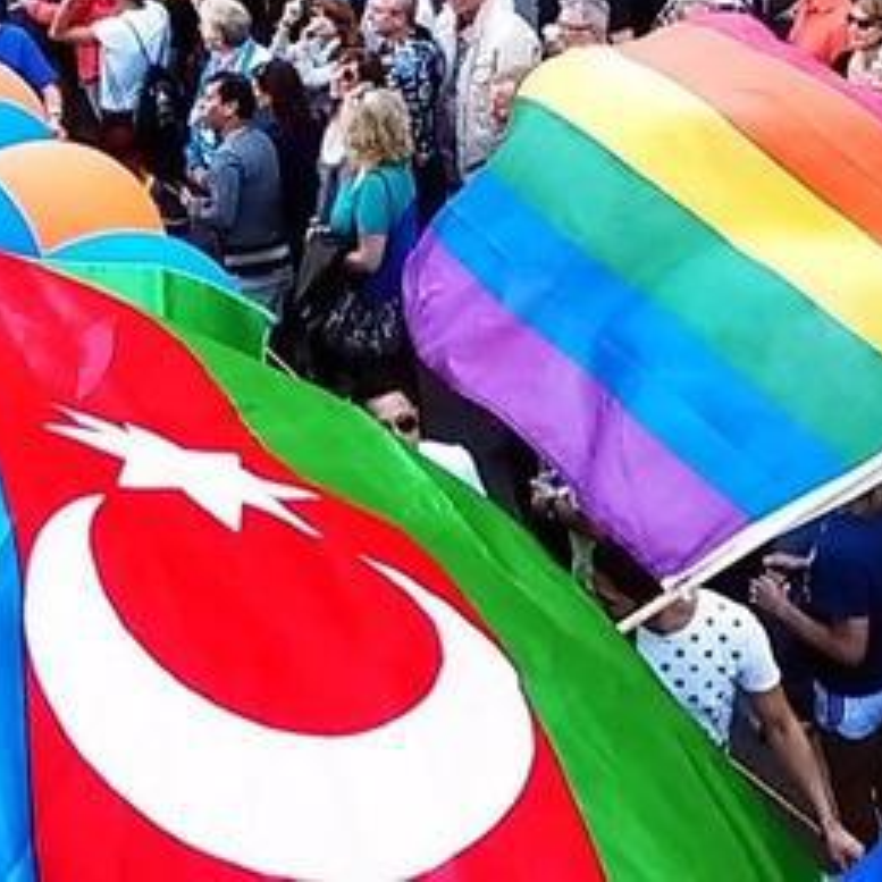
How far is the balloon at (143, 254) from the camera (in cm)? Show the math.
Opposite edges: (47, 253), (239, 287)
Real span ≈ 36.3 cm
Span in the image = √((239 - 47)² + (287 - 253)²) = 195 px
Focal length ≈ 2670 px
Distance from the camera = focal length × real span / span in the image = 2670 × 36.3 / 195 = 497.0 cm
